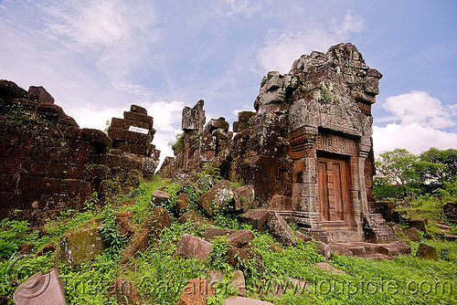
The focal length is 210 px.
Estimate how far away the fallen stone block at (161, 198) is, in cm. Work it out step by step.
Edges: (151, 197), (170, 197)
Physical span ≈ 35.4 cm
Span in pixels = 170 − 151 = 19 px
Distance = focal length × physical span / span in pixels = 210 × 35.4 / 19 = 391.3 cm
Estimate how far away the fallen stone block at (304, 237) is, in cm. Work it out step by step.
Edges: (294, 232), (311, 241)
Physical span ≈ 40.2 cm
Span in pixels = √((311 − 294)² + (241 − 232)²) = 19 px
Distance = focal length × physical span / span in pixels = 210 × 40.2 / 19 = 444.3 cm
